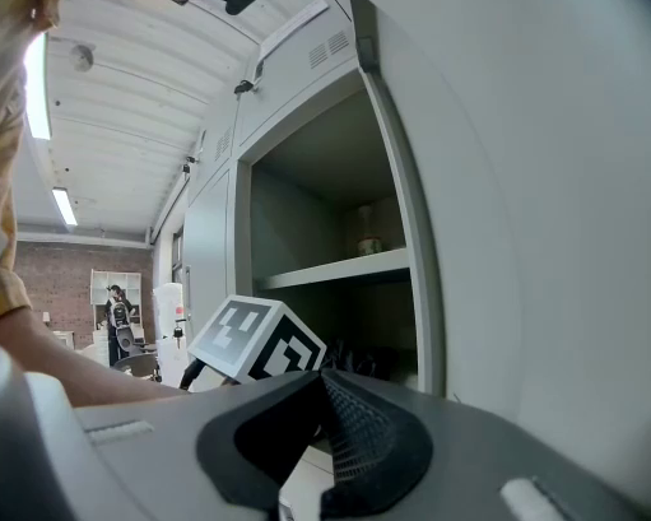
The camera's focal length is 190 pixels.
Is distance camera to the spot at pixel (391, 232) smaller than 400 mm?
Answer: no
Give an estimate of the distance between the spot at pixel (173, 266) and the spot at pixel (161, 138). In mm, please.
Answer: 2542 mm
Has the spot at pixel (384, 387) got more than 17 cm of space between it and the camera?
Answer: no
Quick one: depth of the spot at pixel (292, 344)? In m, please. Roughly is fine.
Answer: 0.15 m
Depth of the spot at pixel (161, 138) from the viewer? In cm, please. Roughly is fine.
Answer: 156 cm
